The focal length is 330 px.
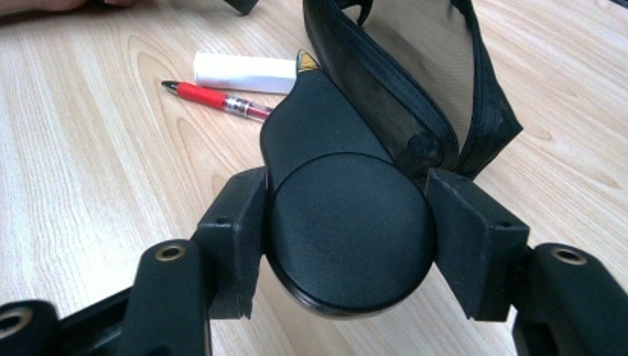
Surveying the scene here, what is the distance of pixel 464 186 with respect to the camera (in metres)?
0.09

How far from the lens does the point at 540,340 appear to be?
0.06 meters

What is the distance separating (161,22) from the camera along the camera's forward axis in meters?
0.30

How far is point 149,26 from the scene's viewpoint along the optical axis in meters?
0.30

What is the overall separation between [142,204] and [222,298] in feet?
0.49

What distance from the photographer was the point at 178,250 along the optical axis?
0.07 meters

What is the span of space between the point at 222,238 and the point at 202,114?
0.626 feet

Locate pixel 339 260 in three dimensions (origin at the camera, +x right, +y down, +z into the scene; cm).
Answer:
(0.7, 2.1, 8.3)

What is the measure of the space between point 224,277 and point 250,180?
0.03 meters

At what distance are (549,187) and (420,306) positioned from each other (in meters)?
0.13

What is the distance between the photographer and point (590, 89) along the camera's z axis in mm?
282

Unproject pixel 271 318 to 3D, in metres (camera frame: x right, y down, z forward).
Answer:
(-0.021, 0.069, 0.162)

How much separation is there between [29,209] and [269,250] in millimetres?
185

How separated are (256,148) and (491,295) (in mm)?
177

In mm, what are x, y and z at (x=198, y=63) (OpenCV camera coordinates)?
(-84, -83, 238)

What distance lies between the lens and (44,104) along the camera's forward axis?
0.780 feet

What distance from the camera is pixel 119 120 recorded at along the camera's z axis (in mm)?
232

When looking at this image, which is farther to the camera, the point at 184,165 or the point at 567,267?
the point at 184,165

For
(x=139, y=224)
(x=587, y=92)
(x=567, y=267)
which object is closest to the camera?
(x=567, y=267)

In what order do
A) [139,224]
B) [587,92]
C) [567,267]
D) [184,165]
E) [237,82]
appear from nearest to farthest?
1. [567,267]
2. [139,224]
3. [184,165]
4. [237,82]
5. [587,92]

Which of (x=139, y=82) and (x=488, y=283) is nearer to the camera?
(x=488, y=283)

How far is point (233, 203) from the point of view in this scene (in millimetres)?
79
